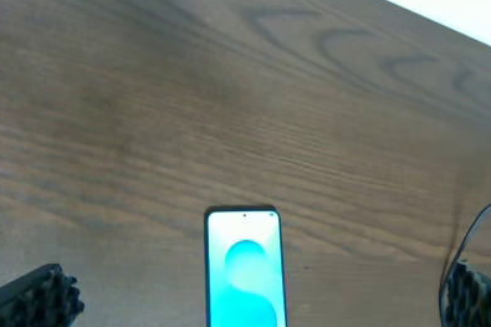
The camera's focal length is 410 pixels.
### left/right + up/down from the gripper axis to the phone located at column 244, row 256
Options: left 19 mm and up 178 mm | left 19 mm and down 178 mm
left 19 mm and down 178 mm

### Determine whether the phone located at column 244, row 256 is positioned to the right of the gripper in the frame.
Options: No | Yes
No

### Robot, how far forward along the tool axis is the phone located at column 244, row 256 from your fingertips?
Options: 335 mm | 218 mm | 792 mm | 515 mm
218 mm

